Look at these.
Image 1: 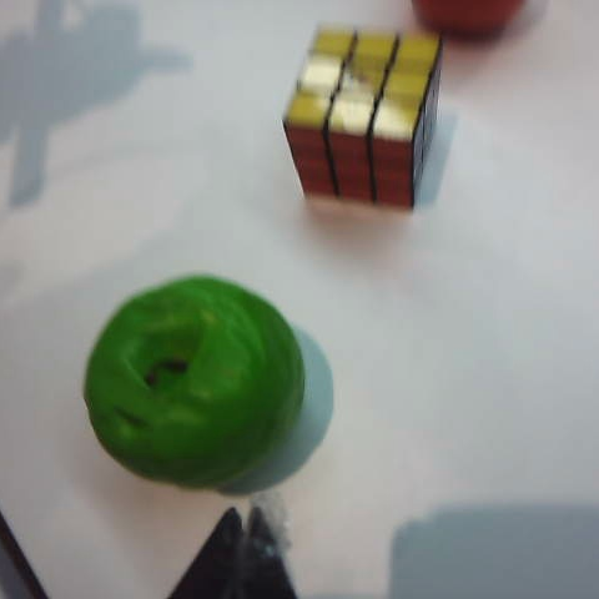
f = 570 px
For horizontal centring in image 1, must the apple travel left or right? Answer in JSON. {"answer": "right"}
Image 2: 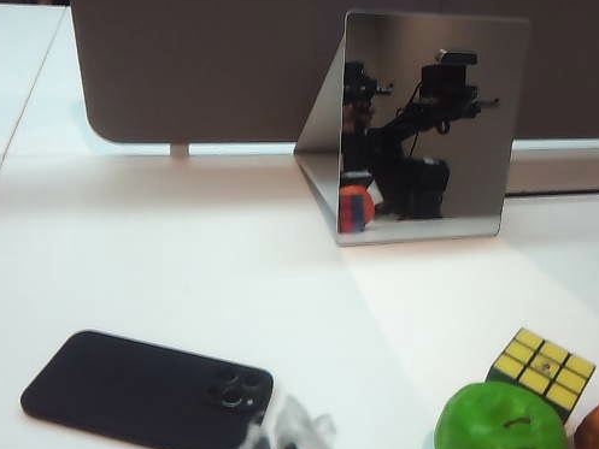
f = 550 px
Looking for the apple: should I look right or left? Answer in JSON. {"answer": "right"}
